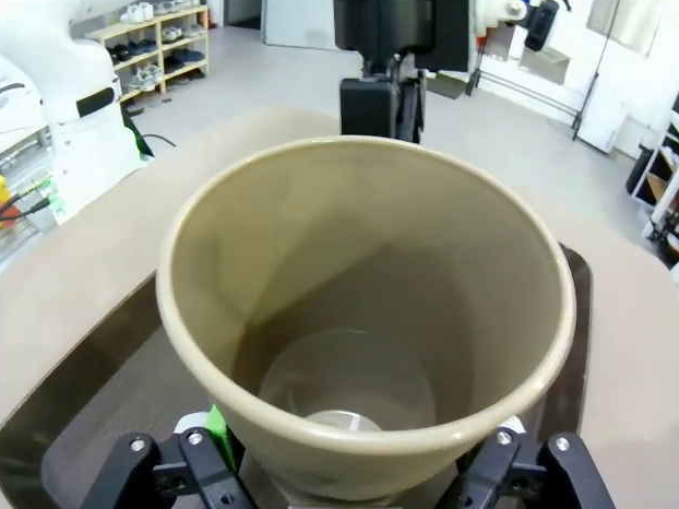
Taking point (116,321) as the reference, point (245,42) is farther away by 348.9 cm.
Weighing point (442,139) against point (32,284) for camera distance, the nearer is point (32,284).
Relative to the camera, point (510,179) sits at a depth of 217.5 cm.
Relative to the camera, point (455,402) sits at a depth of 12.5 cm.
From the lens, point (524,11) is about 18.8 cm away.
